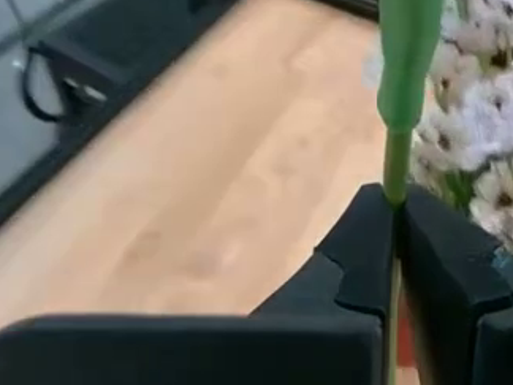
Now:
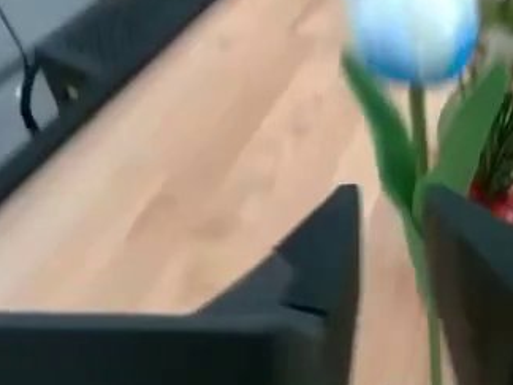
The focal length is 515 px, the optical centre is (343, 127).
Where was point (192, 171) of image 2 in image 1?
[180, 208]
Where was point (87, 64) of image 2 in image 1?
[87, 59]
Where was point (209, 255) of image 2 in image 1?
[191, 294]
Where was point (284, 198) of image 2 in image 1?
[264, 241]
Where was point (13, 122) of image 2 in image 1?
[10, 95]
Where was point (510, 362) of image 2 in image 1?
on the gripper
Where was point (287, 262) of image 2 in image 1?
on the gripper
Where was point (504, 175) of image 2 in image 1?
hidden
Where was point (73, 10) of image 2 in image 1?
out of view
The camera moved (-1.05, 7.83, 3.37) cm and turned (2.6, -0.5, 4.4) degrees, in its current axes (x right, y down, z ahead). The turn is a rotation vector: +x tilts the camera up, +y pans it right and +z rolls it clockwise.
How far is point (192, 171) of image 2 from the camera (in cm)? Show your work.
In image 1: (180, 208)
Lens distortion: small
Without the rotation = (180, 208) rotated by (-2.6, 0.5, -4.4) degrees = (191, 244)
Parallax in y = 244 − 171 = 73 px
Pixels from centre = 244 − 127 = 117 px
Depth = (focal length × move down − pixels from centre × move ahead) ÷ parallax = (515 × 7.83 − 117 × 3.37) ÷ 73 = (4032.45 − 394.29) ÷ 73 = 3638.16 ÷ 73 = 49.8 cm
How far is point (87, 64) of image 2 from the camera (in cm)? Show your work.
In image 1: (87, 59)
Lens distortion: small
Without the rotation = (87, 59) rotated by (-2.6, 0.5, -4.4) degrees = (90, 102)
Parallax in y = 102 − 64 = 38 px
Pixels from centre = 102 − 127 = -25 px
Depth = (focal length × move down − pixels from centre × move ahead) ÷ parallax = (515 × 7.83 − (-25) × 3.37) ÷ 38 = (4032.45 − (-84.25)) ÷ 38 = 4116.7 ÷ 38 = 108.3 cm
